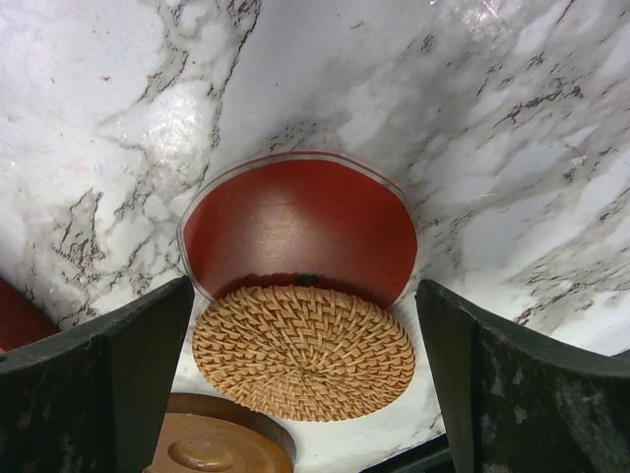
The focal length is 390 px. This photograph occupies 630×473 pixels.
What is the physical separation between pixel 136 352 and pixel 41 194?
75 mm

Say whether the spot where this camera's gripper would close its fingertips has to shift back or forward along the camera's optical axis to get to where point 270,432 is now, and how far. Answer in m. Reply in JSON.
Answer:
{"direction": "forward", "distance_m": 0.062}

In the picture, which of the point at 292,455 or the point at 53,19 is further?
the point at 292,455

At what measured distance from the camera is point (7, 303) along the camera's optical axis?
159mm

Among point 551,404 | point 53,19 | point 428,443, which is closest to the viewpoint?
point 551,404

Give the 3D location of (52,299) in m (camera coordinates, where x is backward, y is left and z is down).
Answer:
(-0.169, 0.118, 0.027)

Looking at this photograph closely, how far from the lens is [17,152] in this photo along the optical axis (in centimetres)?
12.8

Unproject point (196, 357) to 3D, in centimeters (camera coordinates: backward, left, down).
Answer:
(-17.4, 5.5, 5.3)

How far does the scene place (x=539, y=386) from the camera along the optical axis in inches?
2.67

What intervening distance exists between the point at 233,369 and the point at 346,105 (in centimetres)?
12.7

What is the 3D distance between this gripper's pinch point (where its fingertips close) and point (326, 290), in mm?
9

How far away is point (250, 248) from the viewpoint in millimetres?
144

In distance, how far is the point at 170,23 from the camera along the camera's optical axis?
0.102 meters

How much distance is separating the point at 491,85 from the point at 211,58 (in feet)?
0.256

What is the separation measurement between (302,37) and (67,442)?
0.356ft

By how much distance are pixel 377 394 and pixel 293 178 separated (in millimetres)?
116

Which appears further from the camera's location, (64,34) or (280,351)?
(280,351)

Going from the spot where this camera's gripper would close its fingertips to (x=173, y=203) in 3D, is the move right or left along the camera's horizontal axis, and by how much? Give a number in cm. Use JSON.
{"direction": "left", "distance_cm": 4.5}

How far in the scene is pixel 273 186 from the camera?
12.9 cm

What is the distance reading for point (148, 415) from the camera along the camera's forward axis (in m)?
0.112

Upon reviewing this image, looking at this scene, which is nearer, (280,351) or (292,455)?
(280,351)

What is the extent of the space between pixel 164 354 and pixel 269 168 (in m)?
0.069

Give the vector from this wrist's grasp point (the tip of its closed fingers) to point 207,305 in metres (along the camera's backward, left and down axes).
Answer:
(-0.016, 0.042, 0.009)

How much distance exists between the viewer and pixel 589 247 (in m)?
0.135

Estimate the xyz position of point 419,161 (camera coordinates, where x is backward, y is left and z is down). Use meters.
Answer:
(-0.120, -0.032, -0.024)

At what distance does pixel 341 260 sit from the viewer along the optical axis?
0.469ft

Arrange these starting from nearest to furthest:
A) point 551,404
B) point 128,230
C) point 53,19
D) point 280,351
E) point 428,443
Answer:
1. point 551,404
2. point 53,19
3. point 128,230
4. point 280,351
5. point 428,443
